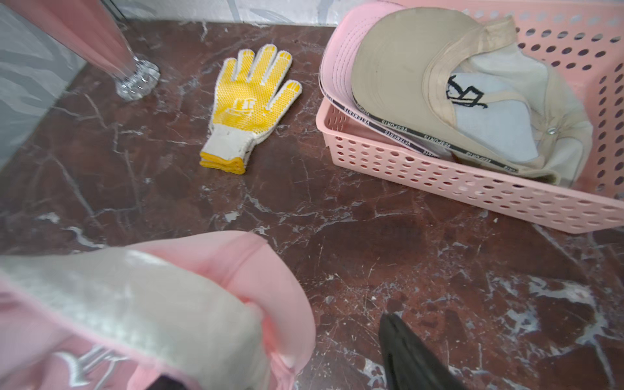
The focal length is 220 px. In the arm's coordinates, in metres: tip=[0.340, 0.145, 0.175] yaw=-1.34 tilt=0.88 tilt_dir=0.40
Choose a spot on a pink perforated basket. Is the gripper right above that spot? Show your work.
Pink perforated basket: pixel (514, 197)
Where the gripper would land: (335, 306)
Error right in the picture ≈ 0.175 m
Error up in the picture ≈ 0.090 m
Picture right, in the arm's axes = (cos(yaw), sin(yaw)) = (cos(-1.34), sin(-1.34)) = (0.229, -0.973)
Picture up, in the arm's axes = (-sin(yaw), cos(yaw)) = (0.973, 0.229)
Move = error right × picture right + error up × picture up = 0.175 × (0.229, -0.973) + 0.090 × (0.973, 0.229) = (0.128, -0.150) m
New position = tip + move = (0.340, 0.145) + (0.128, -0.150) = (0.468, -0.005) m
Length of the move = √(0.128² + (-0.150)²) = 0.197 m
Lined up (within 0.02 m)? 0.197 ≥ 0.02, so no
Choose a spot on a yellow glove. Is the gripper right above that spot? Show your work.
Yellow glove: pixel (248, 109)
Where the gripper would land: (335, 306)
Error right in the picture ≈ -0.126 m
Error up in the picture ≈ 0.270 m
Picture right, in the arm's axes = (cos(yaw), sin(yaw)) = (cos(-1.34), sin(-1.34)) = (0.229, -0.973)
Picture up, in the arm's axes = (-sin(yaw), cos(yaw)) = (0.973, 0.229)
Move = error right × picture right + error up × picture up = -0.126 × (0.229, -0.973) + 0.270 × (0.973, 0.229) = (0.234, 0.184) m
New position = tip + move = (0.340, 0.145) + (0.234, 0.184) = (0.574, 0.329) m
Length of the move = √(0.234² + 0.184²) = 0.298 m
Lined up (within 0.02 m)? 0.298 ≥ 0.02, so no
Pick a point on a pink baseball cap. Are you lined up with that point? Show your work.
Pink baseball cap: pixel (362, 17)
Where the gripper would land: (335, 306)
Error right in the picture ≈ 0.053 m
Error up in the picture ≈ 0.282 m
Picture right, in the arm's axes = (cos(yaw), sin(yaw)) = (cos(-1.34), sin(-1.34)) = (0.229, -0.973)
Picture up, in the arm's axes = (-sin(yaw), cos(yaw)) = (0.973, 0.229)
Move = error right × picture right + error up × picture up = 0.053 × (0.229, -0.973) + 0.282 × (0.973, 0.229) = (0.287, 0.013) m
New position = tip + move = (0.340, 0.145) + (0.287, 0.013) = (0.627, 0.158) m
Length of the move = √(0.287² + 0.013²) = 0.287 m
Lined up (within 0.02 m)? 0.287 ≥ 0.02, so no
